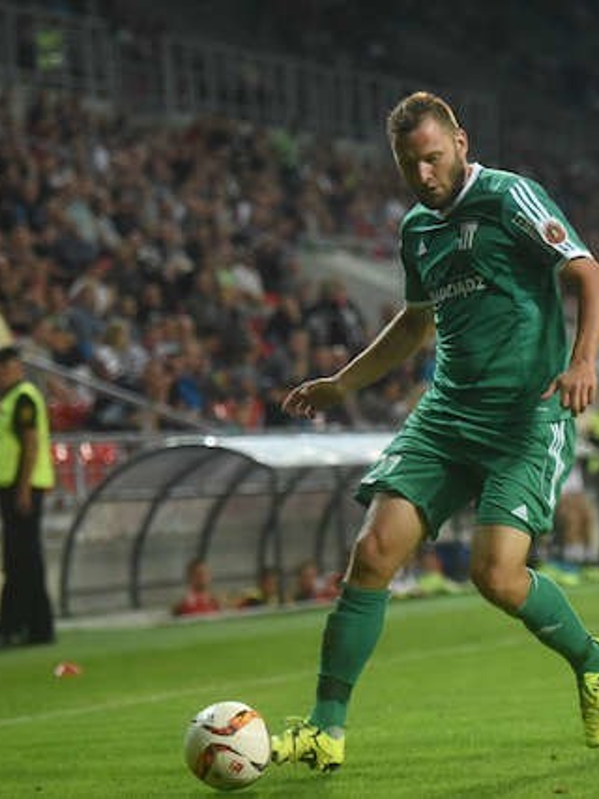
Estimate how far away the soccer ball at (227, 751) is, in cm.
640.6
